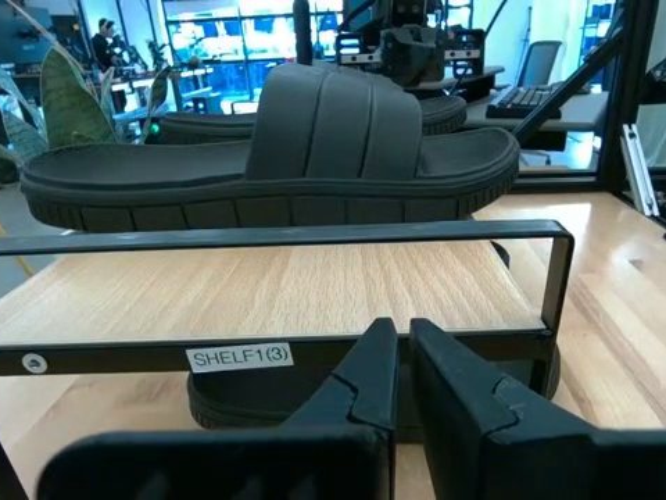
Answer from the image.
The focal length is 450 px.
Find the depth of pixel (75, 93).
About 35.0 cm.
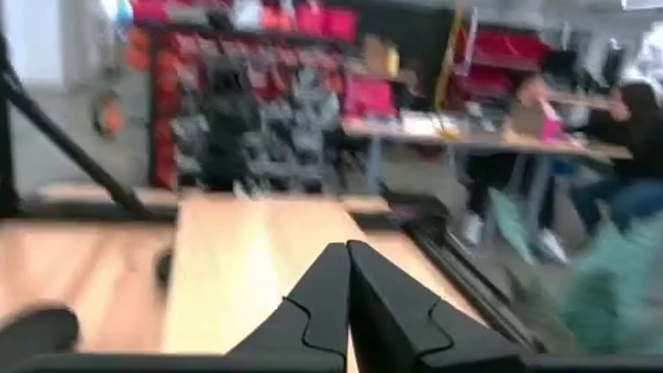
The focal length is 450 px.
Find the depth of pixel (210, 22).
About 215.4 cm.
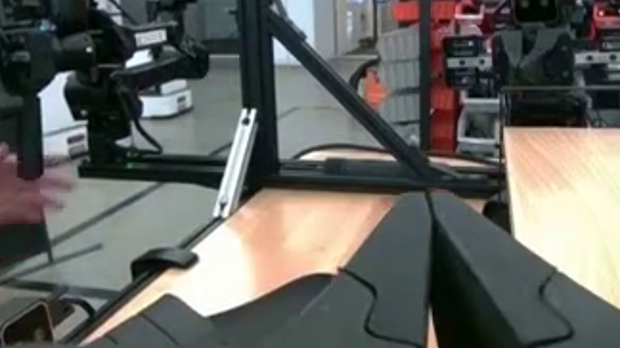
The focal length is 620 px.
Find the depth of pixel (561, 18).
About 56.3 cm.
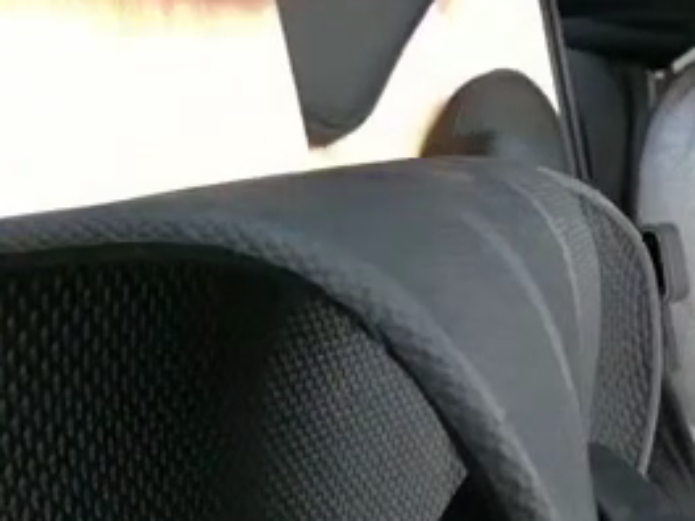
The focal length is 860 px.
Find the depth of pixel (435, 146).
About 41.3 cm.
